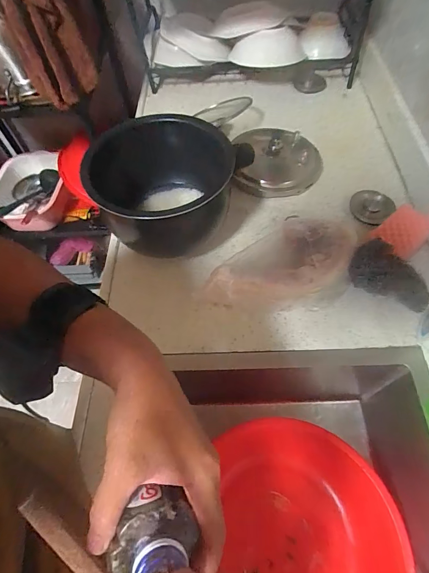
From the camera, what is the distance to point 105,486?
0.210m

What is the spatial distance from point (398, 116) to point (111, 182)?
628 millimetres

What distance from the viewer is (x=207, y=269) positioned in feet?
1.900

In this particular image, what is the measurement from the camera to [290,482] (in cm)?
58.5

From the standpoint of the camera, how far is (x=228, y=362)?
50.0 cm

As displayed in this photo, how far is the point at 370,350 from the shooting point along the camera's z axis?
50.0 cm

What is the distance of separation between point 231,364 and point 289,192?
1.197 feet

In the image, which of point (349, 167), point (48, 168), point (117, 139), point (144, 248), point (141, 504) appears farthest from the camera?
point (48, 168)

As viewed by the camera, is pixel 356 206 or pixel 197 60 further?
pixel 197 60

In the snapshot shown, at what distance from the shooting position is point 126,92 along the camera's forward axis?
872mm

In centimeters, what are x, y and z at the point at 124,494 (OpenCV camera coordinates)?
(-5.6, 12.9, 21.1)

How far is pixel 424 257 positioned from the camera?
58.9 centimetres

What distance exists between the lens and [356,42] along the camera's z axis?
2.724 feet

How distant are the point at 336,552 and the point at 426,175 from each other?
66.3cm

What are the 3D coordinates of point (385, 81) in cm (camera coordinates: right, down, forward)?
(40.4, -48.4, 76.2)

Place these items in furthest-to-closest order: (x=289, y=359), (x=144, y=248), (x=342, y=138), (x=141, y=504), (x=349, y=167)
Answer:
(x=342, y=138) → (x=349, y=167) → (x=144, y=248) → (x=289, y=359) → (x=141, y=504)

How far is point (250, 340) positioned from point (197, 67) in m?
0.738

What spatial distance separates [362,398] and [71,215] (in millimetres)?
1051

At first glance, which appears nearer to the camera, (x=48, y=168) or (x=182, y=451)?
(x=182, y=451)

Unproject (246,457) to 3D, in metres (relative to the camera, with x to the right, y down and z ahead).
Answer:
(0.059, 0.313, 0.613)

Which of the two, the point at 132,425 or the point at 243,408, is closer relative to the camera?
the point at 132,425

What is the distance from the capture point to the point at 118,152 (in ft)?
2.113

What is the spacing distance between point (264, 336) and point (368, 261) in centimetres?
20.1
